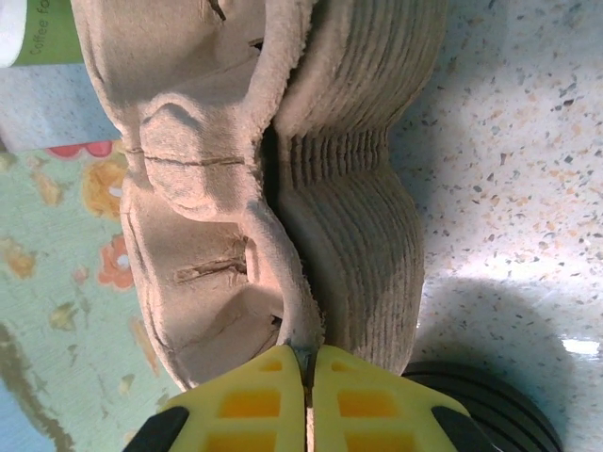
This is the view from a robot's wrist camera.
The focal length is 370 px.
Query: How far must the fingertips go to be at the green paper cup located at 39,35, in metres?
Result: 0.169
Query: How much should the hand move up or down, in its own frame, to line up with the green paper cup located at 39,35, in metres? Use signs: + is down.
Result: -0.078
